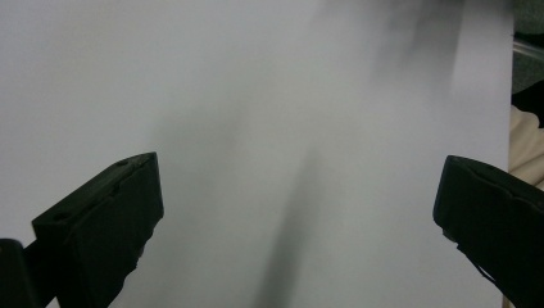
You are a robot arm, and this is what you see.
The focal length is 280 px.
The 3D distance between the point at (345, 128) and the point at (502, 46) comes to 17.5 centimeters.
From the point at (457, 31) to the point at (361, 290) it is 24.5 centimeters.
From the camera's viewpoint, the closer of the point at (336, 250) and the point at (345, 128) is the point at (336, 250).
The real-world distance between the point at (336, 250) and the point at (99, 122) is approximately 19.5 centimeters.
In camera coordinates, the point at (361, 290) has a depth of 17.5 centimeters.
